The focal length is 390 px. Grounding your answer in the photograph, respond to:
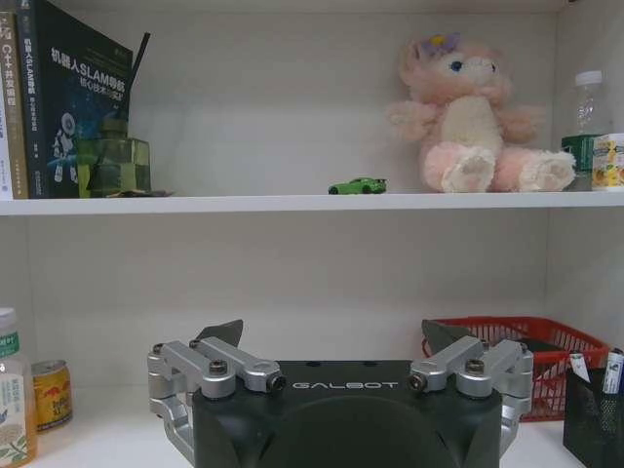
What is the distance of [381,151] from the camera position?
0.691 meters

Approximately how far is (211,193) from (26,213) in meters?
0.285

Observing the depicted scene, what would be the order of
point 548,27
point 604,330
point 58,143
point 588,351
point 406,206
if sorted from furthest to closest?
point 548,27 > point 604,330 > point 588,351 > point 58,143 > point 406,206

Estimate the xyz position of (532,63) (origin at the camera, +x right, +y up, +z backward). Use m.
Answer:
(0.395, 0.317, -0.686)

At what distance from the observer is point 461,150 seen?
504 mm

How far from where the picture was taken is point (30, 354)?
2.240 ft

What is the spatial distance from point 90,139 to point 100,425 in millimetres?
429

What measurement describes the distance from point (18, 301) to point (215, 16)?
0.599 m

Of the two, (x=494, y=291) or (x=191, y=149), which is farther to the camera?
(x=494, y=291)

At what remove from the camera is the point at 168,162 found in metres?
0.681

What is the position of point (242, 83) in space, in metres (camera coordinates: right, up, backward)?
(-0.125, 0.274, -0.672)

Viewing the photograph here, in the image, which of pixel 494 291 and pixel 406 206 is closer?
pixel 406 206

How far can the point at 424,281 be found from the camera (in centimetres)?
71.8

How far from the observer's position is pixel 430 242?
2.334 feet

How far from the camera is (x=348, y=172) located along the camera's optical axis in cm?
69.2

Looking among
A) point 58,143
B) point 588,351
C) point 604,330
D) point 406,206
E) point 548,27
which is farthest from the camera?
point 548,27

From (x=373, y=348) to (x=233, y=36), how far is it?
61.7cm

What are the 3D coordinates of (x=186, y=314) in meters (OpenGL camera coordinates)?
(-0.233, -0.138, -0.705)

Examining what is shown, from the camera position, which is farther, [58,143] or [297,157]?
[297,157]

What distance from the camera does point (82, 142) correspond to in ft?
1.813

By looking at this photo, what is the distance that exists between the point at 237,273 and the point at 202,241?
0.086 metres

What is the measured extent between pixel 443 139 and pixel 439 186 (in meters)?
0.094

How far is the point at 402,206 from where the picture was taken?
46.4cm
